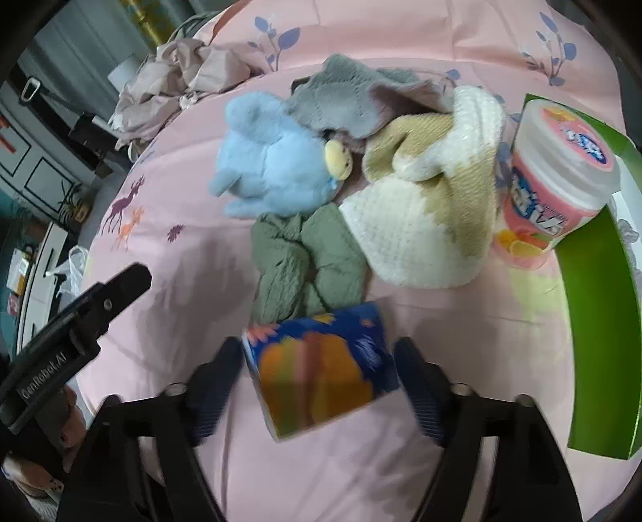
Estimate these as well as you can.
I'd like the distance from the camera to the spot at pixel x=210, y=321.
183 mm
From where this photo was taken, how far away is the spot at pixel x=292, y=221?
179 mm
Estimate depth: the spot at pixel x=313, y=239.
168 mm
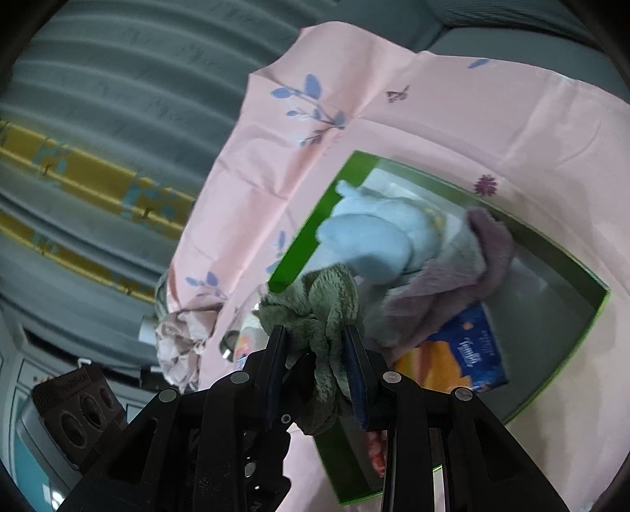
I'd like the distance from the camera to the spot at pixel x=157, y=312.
801 mm
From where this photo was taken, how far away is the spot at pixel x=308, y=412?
100 mm
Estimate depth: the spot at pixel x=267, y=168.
525 mm
